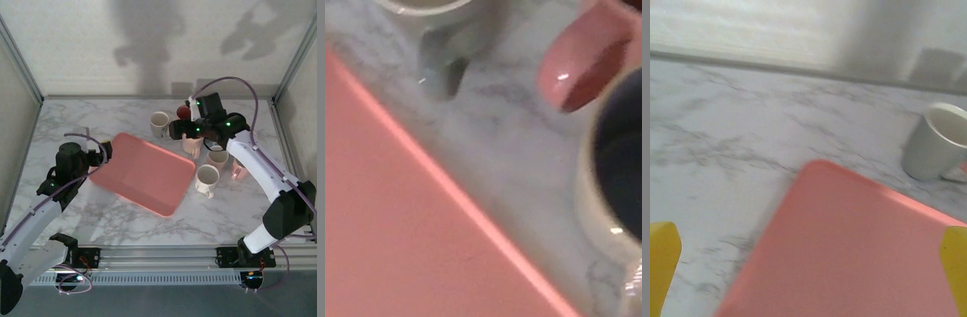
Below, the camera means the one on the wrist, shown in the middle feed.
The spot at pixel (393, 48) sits 361 millimeters from the camera.
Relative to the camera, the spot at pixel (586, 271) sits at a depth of 317 millimeters.
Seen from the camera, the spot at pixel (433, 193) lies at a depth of 333 millimeters.
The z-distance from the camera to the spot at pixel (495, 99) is 345 millimeters.
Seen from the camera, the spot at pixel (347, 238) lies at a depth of 334 millimeters.
